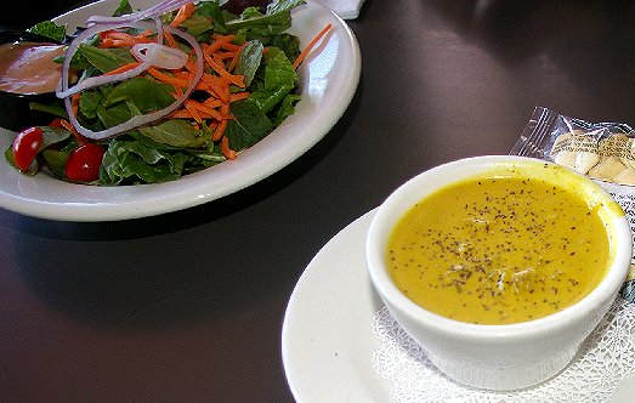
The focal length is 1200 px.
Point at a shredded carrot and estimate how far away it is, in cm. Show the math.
Position in the image: (311, 45)
Endpoints: (294, 68), (329, 24)
Apparent span = sqrt((329 - 294)^2 + (68 - 24)^2) = 56 px
Real span ≈ 3.2 cm
Depth = focal length * real span / apparent span = 1200 * 3.2 / 56 = 68.6 cm
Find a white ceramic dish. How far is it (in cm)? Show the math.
Position in the image: (505, 340)
Endpoints: (369, 231), (597, 323)
Apparent span = sqrt((597 - 369)^2 + (323 - 231)^2) = 246 px
Real span ≈ 9.2 cm
Depth = focal length * real span / apparent span = 1200 * 9.2 / 246 = 44.9 cm
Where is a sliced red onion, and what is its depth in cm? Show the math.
Position in the image: (148, 115)
Endpoints: (86, 137), (203, 58)
Apparent span = sqrt((203 - 86)^2 + (137 - 58)^2) = 141 px
Real span ≈ 7.4 cm
Depth = focal length * real span / apparent span = 1200 * 7.4 / 141 = 63.0 cm
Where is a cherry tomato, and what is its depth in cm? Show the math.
Position in the image: (27, 147)
Endpoints: (18, 168), (35, 128)
Apparent span = sqrt((35 - 18)^2 + (168 - 128)^2) = 43 px
Real span ≈ 2.3 cm
Depth = focal length * real span / apparent span = 1200 * 2.3 / 43 = 64.2 cm
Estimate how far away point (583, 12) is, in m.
0.710
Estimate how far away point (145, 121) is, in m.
0.633
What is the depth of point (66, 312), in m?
0.559
